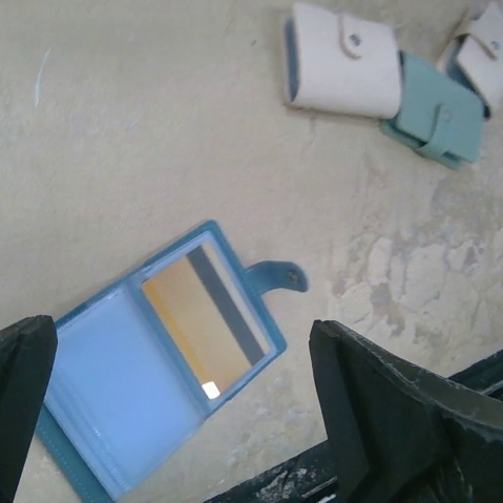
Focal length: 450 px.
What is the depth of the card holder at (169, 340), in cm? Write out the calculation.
True span ~ 15.7 cm
Edges: (48, 450), (243, 268)
Span in the image = sqrt((243 - 48)**2 + (450 - 268)**2) = 267 px
Distance = focal length * true span / span in the image = 450 * 15.7 / 267 = 26.5 cm
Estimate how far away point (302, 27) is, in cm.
32.7
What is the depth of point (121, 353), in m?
0.254
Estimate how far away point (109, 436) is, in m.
0.246
